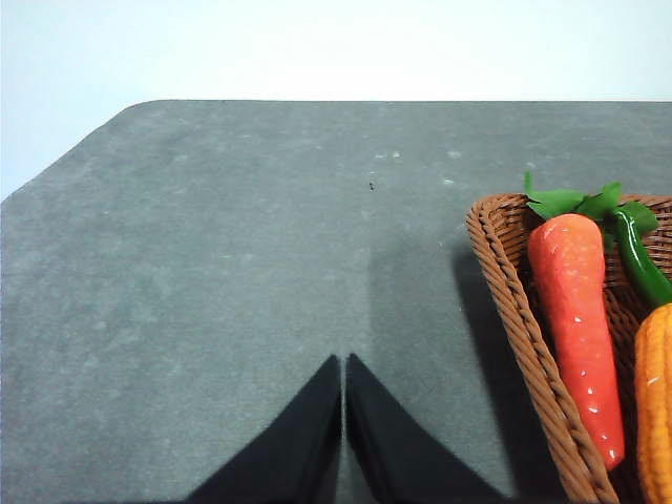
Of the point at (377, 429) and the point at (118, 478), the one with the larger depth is the point at (118, 478).
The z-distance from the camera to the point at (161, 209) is 435 mm.
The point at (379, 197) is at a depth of 459 mm.
